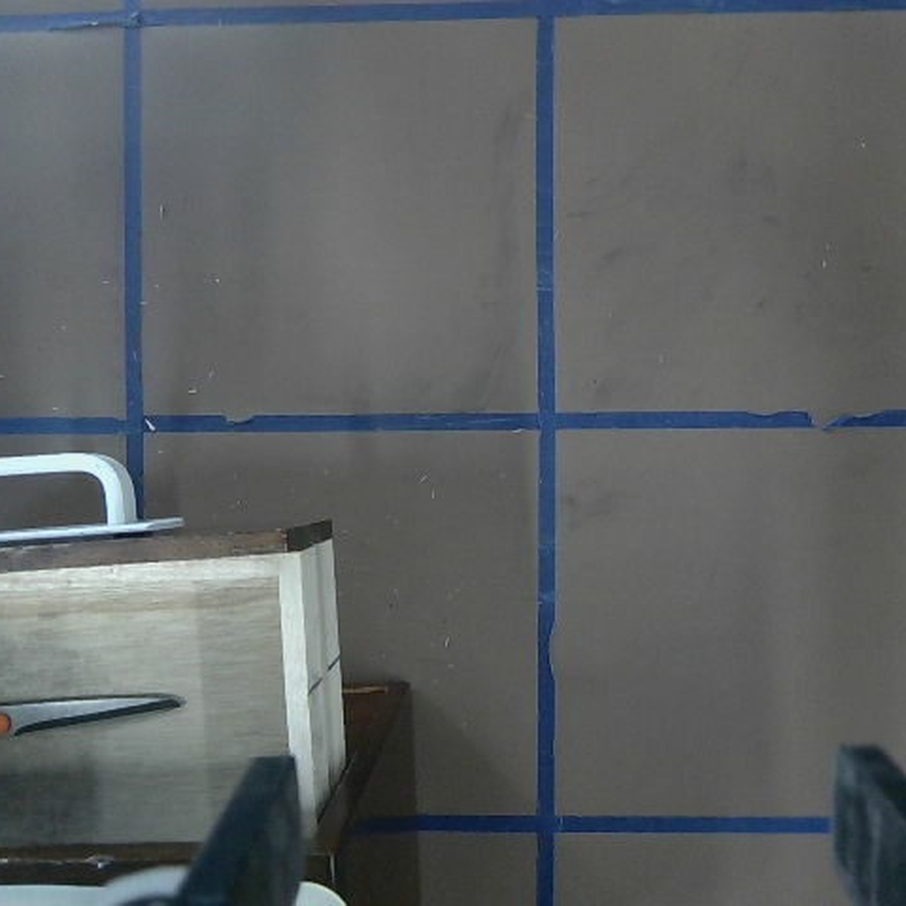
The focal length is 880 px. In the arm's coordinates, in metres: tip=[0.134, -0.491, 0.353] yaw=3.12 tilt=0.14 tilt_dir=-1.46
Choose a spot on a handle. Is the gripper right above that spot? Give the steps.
Handle: at (106, 470)
Where the gripper would land: (533, 576)
Offset right in the picture: about -0.248 m
Offset up in the picture: about 0.067 m
Picture right, in the arm's axes = (cos(yaw), sin(yaw)) = (cos(3.12), sin(3.12)) = (-1.000, 0.022)
Picture up, in the arm's axes = (-sin(yaw), cos(yaw)) = (-0.022, -1.000)
Move = offset right * picture right + offset up * picture up = -0.248 * (-1.000, 0.022) + 0.067 * (-0.022, -1.000) = (0.247, -0.072) m
Target = tip + move = (0.134, -0.491) + (0.247, -0.072) = (0.381, -0.563) m
Length of the move = sqrt(0.247^2 + (-0.072)^2) = 0.257 m
Lined up (within 0.02 m)? 0.257 >= 0.02, so no
